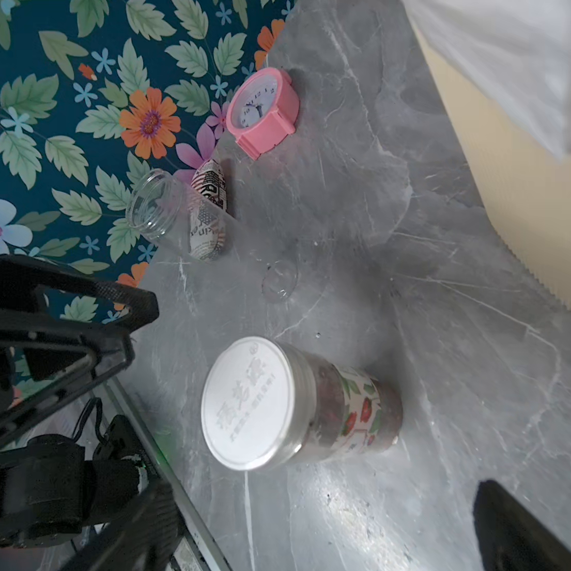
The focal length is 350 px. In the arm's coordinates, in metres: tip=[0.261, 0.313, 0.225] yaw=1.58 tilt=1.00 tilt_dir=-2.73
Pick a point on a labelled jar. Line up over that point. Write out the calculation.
Labelled jar: at (288, 405)
Going straight down, the gripper lands at: (462, 483)
Offset right in the picture ≈ -0.044 m
Offset up in the picture ≈ 0.033 m
Picture right, in the arm's axes = (cos(yaw), sin(yaw)) = (cos(1.58), sin(1.58)) = (-0.009, 1.000)
Picture up, in the arm's axes = (-sin(yaw), cos(yaw)) = (-1.000, -0.009)
Move = offset right × picture right + offset up × picture up = -0.044 × (-0.009, 1.000) + 0.033 × (-1.000, -0.009) = (-0.033, -0.044) m
Target = tip + move = (0.261, 0.313) + (-0.033, -0.044) = (0.228, 0.269) m
Length of the move = √((-0.033)² + (-0.044)²) = 0.055 m
Lined up before moving (within 0.02 m)? 0.055 ≥ 0.02, so no
